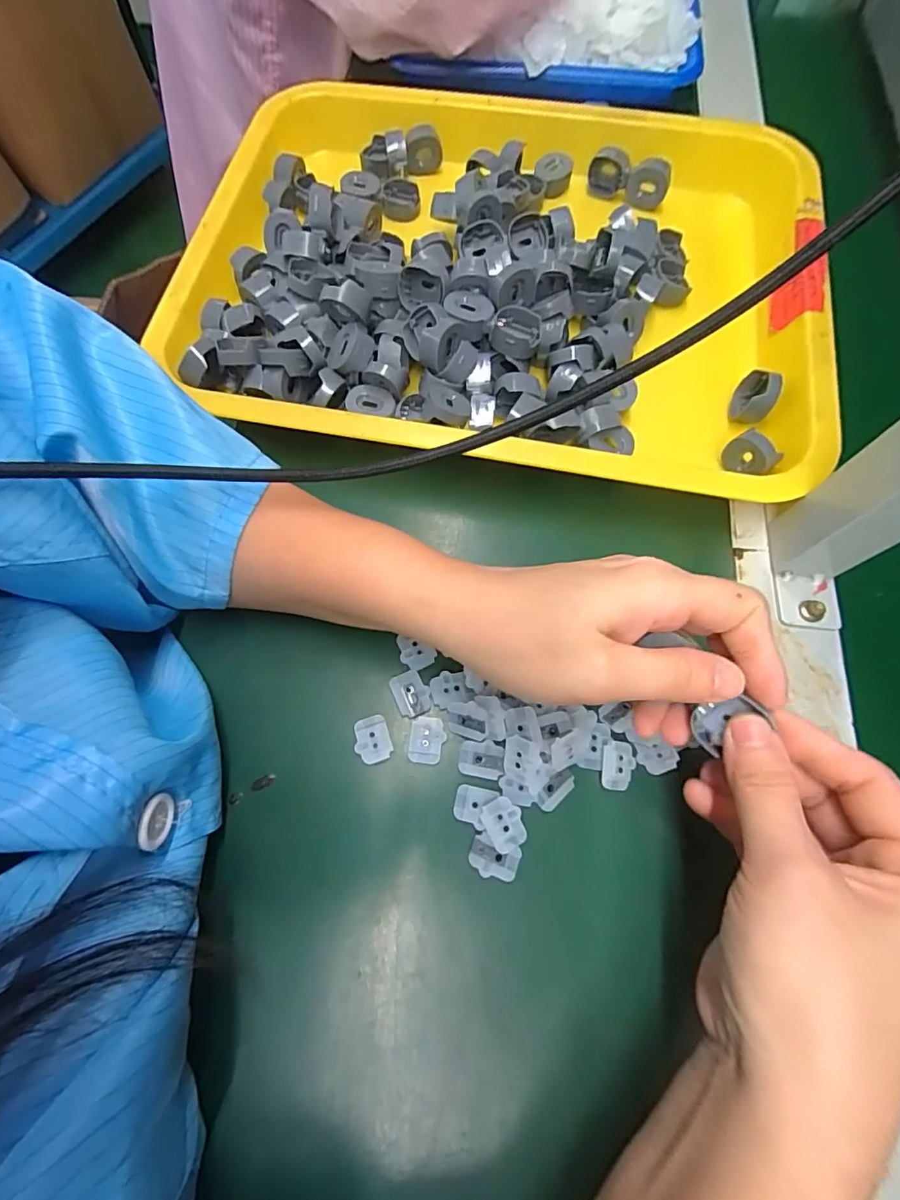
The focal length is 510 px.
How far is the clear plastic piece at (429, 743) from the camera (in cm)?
24.5
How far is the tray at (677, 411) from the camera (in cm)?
32.4
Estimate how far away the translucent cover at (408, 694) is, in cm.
25.4
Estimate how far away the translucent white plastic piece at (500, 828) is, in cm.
22.8
